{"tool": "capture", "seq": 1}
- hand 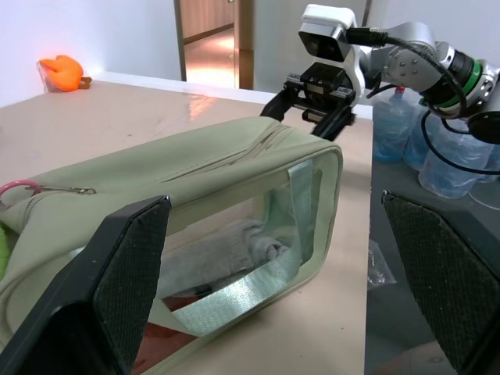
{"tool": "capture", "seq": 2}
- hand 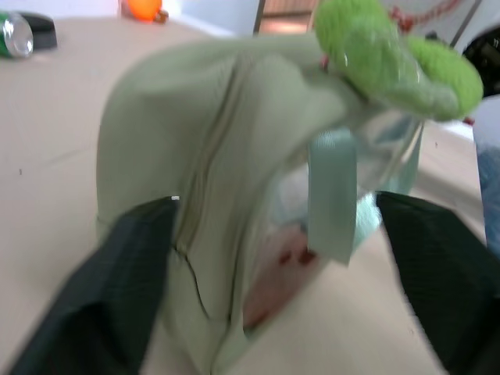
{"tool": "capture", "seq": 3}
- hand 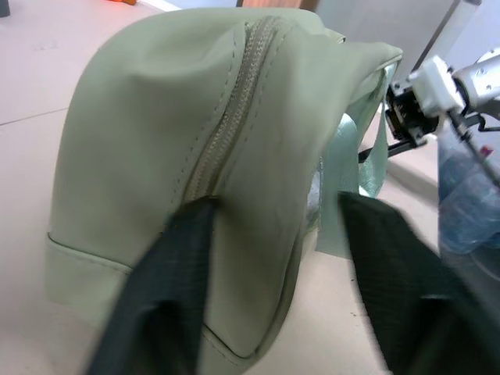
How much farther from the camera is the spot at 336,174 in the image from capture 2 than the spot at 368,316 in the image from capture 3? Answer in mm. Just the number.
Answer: 27
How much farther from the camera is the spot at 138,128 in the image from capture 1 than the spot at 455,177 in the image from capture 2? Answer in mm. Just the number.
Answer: 176
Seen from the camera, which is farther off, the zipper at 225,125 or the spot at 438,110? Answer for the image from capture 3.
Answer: spot at 438,110
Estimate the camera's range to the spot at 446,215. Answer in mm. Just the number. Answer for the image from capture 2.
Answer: 76
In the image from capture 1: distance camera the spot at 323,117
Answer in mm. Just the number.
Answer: 326
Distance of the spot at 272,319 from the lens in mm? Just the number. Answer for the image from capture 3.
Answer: 98
